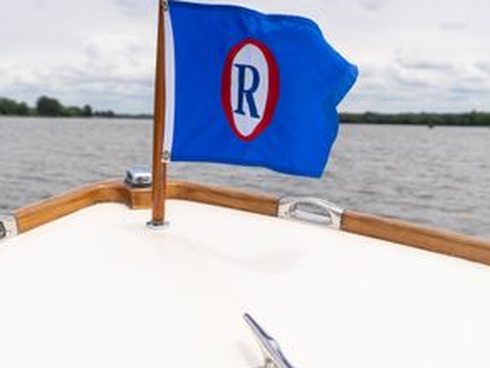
i need the depth for the blue flag seen at (250, 88)
A) 25.8 cm B) 110.8 cm C) 53.4 cm D) 12.4 cm
Answer: B) 110.8 cm
Estimate how far from the lens the wooden flagpole seen at (160, 116) is.
A) 56.0 cm B) 246.6 cm C) 517.2 cm D) 117.6 cm
Answer: D) 117.6 cm
